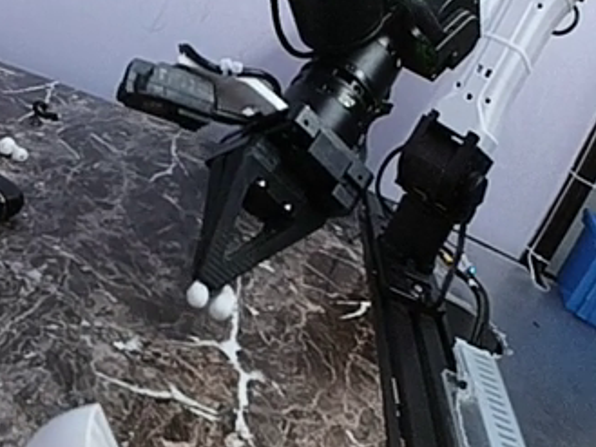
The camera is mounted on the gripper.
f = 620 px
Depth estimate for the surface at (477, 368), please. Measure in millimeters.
Approximately 510 mm.
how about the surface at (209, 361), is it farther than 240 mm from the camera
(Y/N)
Y
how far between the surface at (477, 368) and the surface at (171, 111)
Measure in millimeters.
It's about 336 mm.
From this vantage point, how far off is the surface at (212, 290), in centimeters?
Around 35.3 cm.
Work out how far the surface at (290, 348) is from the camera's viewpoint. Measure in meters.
Its depth is about 0.419 m.
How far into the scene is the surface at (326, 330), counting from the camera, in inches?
Depth: 18.2 in.
